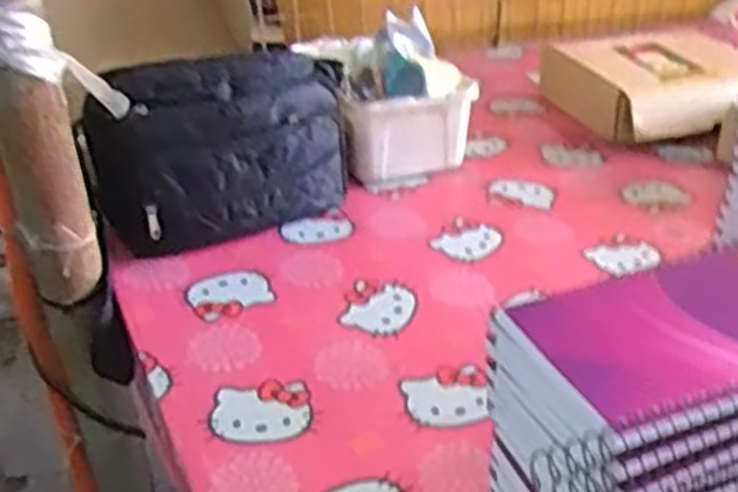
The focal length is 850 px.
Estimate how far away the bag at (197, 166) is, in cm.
87.7
